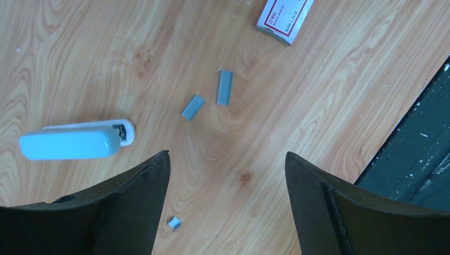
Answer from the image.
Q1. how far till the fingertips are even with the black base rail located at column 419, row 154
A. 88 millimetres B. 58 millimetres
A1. B

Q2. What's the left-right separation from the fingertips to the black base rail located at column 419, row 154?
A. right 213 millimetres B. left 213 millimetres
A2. A

